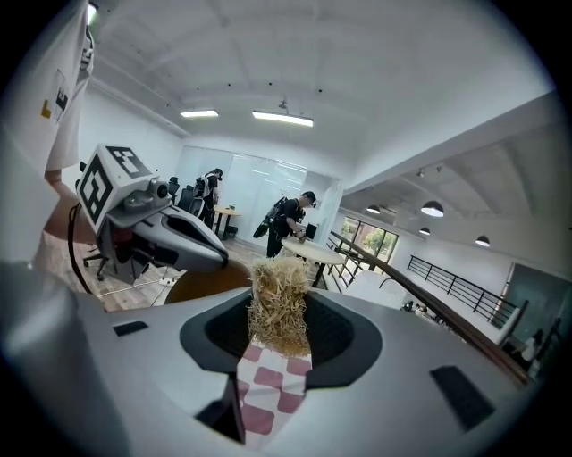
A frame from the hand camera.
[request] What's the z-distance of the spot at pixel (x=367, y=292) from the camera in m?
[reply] about 0.29 m
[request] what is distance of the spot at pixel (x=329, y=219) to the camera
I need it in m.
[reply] about 3.46 m
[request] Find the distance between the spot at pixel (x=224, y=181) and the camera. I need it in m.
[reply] about 3.74 m
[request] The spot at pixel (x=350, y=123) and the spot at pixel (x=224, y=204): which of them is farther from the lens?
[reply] the spot at pixel (x=224, y=204)
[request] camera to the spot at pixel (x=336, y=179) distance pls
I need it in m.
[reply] about 3.38 m
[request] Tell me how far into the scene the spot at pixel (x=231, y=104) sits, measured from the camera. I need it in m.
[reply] about 2.77 m
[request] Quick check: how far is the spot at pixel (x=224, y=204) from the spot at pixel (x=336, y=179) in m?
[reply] about 3.25 m
